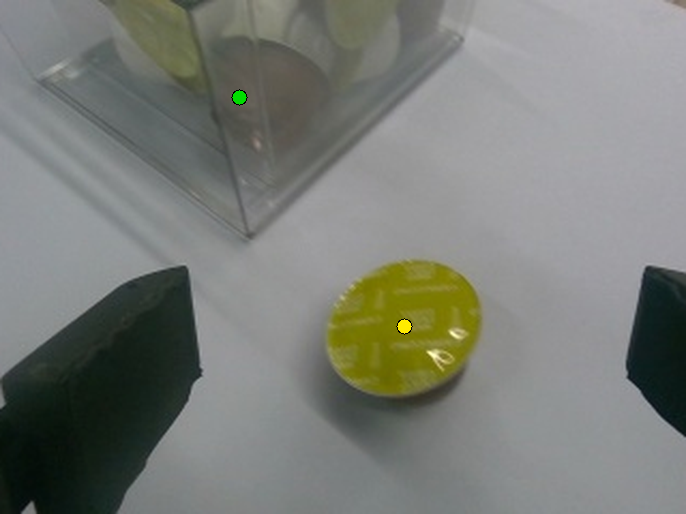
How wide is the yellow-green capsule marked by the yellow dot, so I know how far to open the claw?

52 mm.

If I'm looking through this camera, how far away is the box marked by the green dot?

146 mm.

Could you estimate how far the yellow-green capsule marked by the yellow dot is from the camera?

155 mm.

